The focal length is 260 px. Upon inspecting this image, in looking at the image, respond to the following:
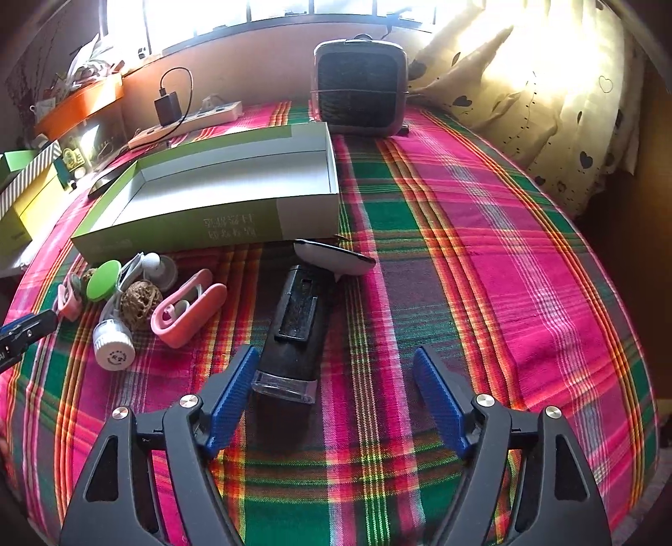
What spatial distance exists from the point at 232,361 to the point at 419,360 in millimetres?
79

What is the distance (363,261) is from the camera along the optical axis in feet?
0.415

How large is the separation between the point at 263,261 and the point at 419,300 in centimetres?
9.9

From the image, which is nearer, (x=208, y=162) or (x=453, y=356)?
(x=453, y=356)

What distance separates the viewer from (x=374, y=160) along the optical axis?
0.824ft

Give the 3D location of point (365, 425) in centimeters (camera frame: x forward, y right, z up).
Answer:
(10.2, 1.4, -6.4)

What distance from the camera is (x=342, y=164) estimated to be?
9.58 inches

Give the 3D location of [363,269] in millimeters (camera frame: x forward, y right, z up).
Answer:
(133, 15, 7)

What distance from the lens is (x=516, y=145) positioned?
18.48 inches

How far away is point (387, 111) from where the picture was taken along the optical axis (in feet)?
0.835

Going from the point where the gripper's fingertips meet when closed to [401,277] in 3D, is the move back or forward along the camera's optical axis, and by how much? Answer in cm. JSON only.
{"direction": "forward", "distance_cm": 2.4}

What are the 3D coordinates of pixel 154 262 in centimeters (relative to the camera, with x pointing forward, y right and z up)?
(12.7, -10.7, 1.1)

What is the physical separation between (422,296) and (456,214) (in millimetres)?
96

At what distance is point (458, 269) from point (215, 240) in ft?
0.539

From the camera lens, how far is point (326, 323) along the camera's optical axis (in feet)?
0.413

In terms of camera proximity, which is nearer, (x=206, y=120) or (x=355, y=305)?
(x=355, y=305)

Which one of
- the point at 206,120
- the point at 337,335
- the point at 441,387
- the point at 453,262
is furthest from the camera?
the point at 206,120

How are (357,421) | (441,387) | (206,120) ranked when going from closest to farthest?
(441,387)
(357,421)
(206,120)

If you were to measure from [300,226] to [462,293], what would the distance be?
4.31 inches

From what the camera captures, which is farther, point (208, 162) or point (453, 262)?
point (208, 162)

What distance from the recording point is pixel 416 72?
387mm

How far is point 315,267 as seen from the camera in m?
0.137

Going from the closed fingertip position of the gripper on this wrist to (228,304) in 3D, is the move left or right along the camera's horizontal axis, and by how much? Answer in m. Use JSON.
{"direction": "left", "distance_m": 0.063}

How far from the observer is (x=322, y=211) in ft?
0.502

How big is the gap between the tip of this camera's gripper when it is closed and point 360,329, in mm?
17

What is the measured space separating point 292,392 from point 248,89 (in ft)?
2.072

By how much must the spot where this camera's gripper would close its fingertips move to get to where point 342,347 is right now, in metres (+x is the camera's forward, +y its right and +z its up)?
(-0.003, 0.003, 0.004)
